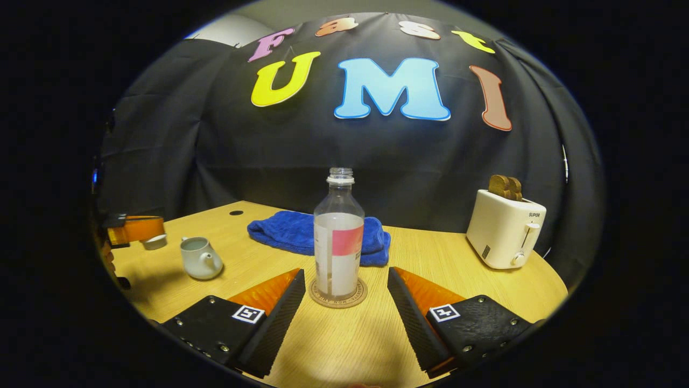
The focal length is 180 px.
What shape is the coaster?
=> The coaster is round.
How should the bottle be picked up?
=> Grip its sides gently and keep it upright.
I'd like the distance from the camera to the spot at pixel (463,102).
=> Approximately 34.3 cm.
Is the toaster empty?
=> No, there's bread in it.
